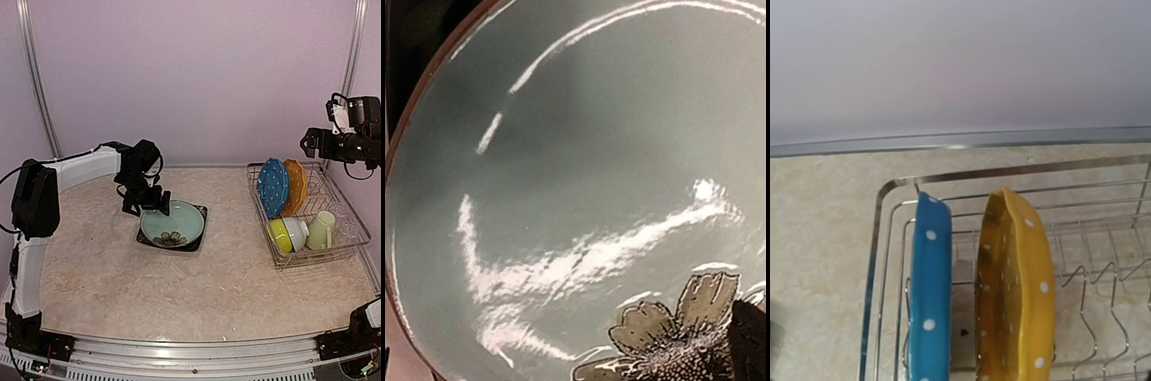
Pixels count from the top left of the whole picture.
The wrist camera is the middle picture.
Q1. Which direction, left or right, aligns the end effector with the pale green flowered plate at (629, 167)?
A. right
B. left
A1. A

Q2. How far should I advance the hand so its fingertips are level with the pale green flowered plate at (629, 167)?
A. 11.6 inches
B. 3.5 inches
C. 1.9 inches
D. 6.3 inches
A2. C

